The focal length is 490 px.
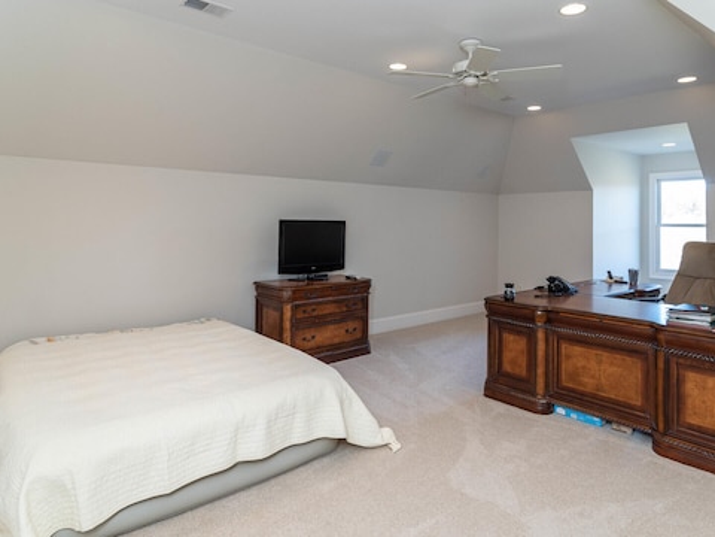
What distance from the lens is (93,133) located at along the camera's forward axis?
3.92 meters

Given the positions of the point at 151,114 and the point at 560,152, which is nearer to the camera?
the point at 151,114

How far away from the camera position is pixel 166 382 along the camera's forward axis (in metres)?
2.78

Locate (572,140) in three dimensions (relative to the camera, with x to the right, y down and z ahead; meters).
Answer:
(2.70, -1.60, 6.04)

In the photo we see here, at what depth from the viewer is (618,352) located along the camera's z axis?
3.19 meters

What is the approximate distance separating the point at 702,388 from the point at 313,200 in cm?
407

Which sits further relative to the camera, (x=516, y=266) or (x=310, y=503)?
(x=516, y=266)

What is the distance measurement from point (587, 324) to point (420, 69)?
2.56 m

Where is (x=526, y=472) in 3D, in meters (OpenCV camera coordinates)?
(0.97, 1.17, 2.77)

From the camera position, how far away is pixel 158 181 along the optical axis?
452cm

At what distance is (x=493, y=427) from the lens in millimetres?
3387

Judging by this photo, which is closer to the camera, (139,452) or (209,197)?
(139,452)

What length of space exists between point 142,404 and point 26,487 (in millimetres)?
582

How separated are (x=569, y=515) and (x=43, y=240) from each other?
416 centimetres

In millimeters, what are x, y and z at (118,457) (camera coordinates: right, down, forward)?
(-1055, 833, 2182)

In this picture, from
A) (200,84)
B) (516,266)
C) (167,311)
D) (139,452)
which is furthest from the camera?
(516,266)

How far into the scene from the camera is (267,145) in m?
4.81

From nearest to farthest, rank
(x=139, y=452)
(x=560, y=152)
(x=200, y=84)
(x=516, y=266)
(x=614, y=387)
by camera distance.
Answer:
(x=139, y=452) < (x=614, y=387) < (x=200, y=84) < (x=560, y=152) < (x=516, y=266)

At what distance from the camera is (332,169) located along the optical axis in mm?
5559

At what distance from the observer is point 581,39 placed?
3540 millimetres

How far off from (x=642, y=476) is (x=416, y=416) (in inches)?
57.8

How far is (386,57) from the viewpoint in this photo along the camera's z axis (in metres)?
3.96

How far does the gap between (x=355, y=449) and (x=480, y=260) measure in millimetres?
5124
